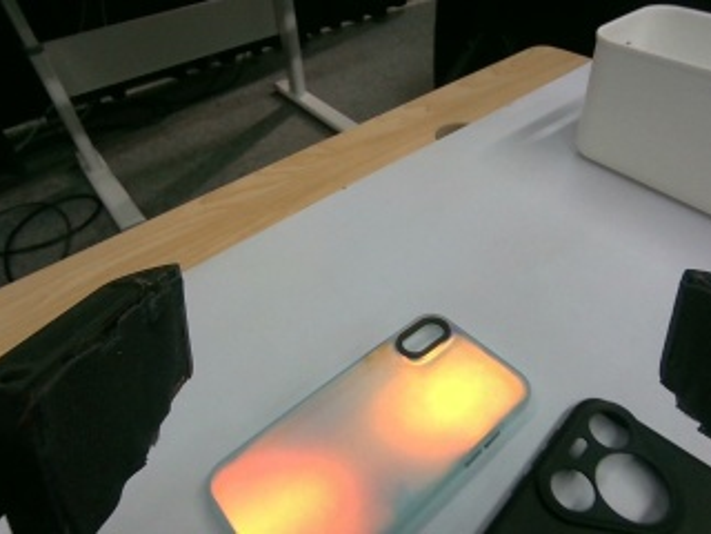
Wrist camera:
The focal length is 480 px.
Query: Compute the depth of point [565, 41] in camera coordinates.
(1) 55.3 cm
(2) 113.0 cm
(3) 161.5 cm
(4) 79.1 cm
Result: (2) 113.0 cm
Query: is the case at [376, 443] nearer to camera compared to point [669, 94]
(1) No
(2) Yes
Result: (2) Yes
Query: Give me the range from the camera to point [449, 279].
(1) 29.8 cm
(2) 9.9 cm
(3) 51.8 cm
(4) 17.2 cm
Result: (1) 29.8 cm
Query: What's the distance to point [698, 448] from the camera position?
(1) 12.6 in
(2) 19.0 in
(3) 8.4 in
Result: (3) 8.4 in
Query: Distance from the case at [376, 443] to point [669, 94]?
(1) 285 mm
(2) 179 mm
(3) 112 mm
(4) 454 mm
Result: (1) 285 mm
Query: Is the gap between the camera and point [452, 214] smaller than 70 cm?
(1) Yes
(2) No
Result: (1) Yes
